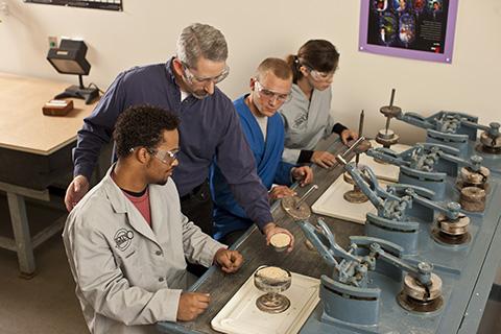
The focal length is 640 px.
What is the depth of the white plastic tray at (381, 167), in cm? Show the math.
Endpoints: (359, 156), (399, 171)
Physical size ≈ 17.4 cm
Apparent size = √((399 − 359)² + (171 − 156)²) = 43 px
Depth = focal length × physical size / apparent size = 640 × 17.4 / 43 = 259.0 cm
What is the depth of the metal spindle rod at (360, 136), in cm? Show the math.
Endpoints: (363, 109), (357, 164)
Physical size ≈ 23.2 cm
Apparent size = √((363 − 357)² + (164 − 109)²) = 55 px
Depth = focal length × physical size / apparent size = 640 × 23.2 / 55 = 270.0 cm
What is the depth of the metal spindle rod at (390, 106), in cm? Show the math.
Endpoints: (394, 88), (386, 133)
Physical size ≈ 19.6 cm
Apparent size = √((394 − 386)² + (133 − 88)²) = 46 px
Depth = focal length × physical size / apparent size = 640 × 19.6 / 46 = 272.7 cm
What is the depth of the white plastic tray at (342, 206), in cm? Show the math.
Endpoints: (326, 189), (363, 224)
Physical size ≈ 18.3 cm
Apparent size = √((363 − 326)² + (224 − 189)²) = 51 px
Depth = focal length × physical size / apparent size = 640 × 18.3 / 51 = 229.6 cm
